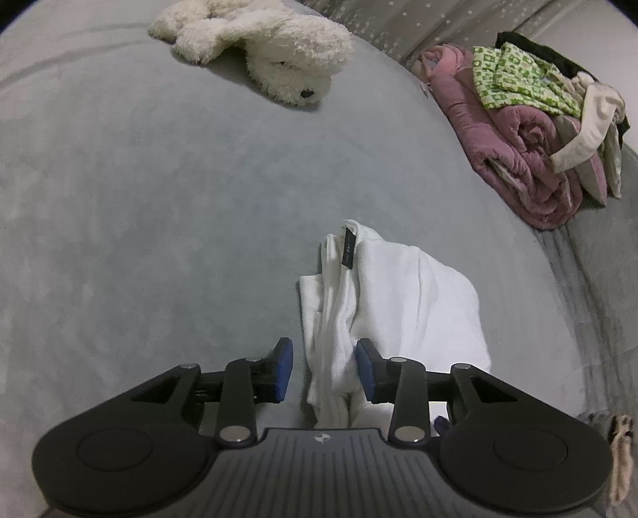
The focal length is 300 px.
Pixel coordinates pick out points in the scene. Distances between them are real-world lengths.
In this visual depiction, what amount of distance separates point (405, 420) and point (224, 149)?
0.767ft

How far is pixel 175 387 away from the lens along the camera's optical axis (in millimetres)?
82

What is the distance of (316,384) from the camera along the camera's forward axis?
15.5 centimetres

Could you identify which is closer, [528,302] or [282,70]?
[282,70]

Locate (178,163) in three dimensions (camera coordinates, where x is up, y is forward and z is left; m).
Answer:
(0.082, 0.189, 0.105)

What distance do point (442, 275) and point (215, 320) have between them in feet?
0.595

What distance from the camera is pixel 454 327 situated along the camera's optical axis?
20.1 cm

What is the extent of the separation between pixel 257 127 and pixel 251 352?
21.5 cm

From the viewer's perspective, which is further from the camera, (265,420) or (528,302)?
(528,302)

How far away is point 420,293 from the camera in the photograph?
195 mm

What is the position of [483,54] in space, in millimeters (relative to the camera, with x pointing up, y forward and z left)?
(827, 750, -605)

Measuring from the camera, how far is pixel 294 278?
0.204 metres

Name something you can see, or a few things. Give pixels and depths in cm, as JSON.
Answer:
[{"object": "crumpled white cotton garment", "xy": [399, 303], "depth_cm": 17.8}, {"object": "grey plush bed cover", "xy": [160, 199], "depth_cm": 16.9}]

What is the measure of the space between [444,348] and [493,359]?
0.199 metres

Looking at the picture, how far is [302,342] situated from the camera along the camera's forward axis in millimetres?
184

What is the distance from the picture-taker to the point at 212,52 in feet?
0.825

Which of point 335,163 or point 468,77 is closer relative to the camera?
point 335,163

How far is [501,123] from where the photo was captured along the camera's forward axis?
26.08 inches
